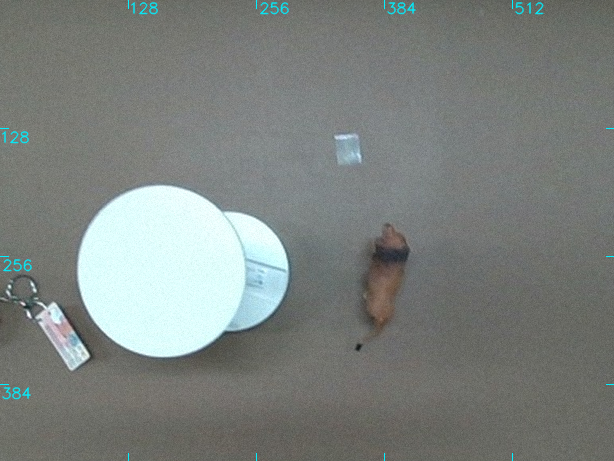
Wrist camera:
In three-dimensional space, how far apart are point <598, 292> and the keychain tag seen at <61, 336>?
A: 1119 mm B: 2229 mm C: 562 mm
C: 562 mm
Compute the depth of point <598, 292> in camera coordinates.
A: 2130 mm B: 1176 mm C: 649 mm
C: 649 mm
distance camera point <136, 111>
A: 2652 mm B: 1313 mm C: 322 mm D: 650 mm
D: 650 mm
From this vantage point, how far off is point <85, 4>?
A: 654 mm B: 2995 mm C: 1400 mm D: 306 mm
A: 654 mm
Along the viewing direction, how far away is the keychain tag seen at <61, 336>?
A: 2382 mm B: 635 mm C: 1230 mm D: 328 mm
B: 635 mm
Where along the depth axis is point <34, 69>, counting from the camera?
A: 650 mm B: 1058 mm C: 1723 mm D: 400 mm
A: 650 mm
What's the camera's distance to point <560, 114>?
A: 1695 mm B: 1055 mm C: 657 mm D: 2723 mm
C: 657 mm
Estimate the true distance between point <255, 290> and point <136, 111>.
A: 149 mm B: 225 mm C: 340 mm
B: 225 mm
